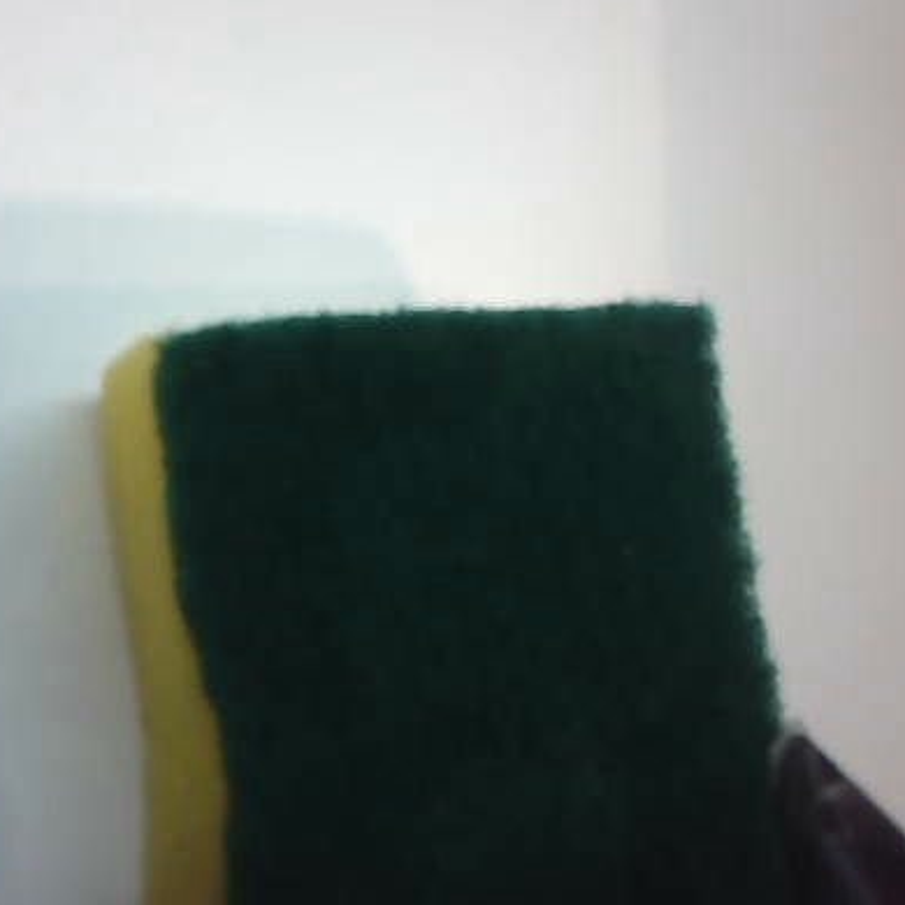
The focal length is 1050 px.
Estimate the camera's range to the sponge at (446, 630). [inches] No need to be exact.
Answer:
4
